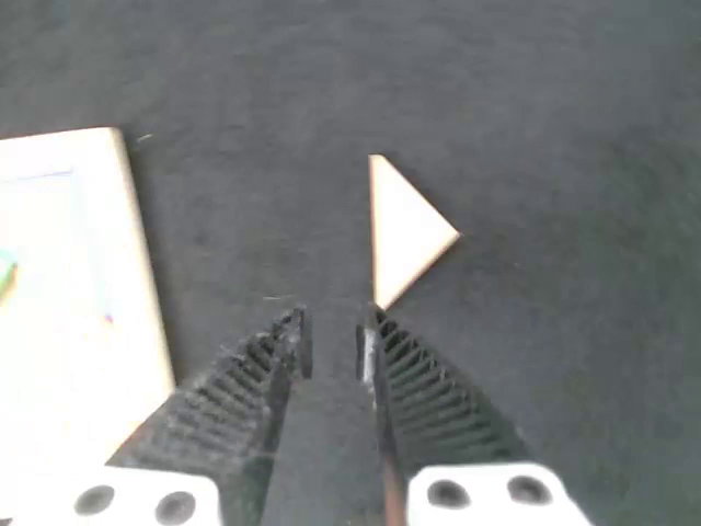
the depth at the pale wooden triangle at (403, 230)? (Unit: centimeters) 15.7
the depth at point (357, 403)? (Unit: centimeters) 17.2
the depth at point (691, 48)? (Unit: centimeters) 15.7
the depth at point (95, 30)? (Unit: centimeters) 14.3
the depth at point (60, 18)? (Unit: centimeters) 14.2
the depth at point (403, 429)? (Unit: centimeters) 8.8
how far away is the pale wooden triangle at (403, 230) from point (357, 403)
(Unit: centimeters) 6.3
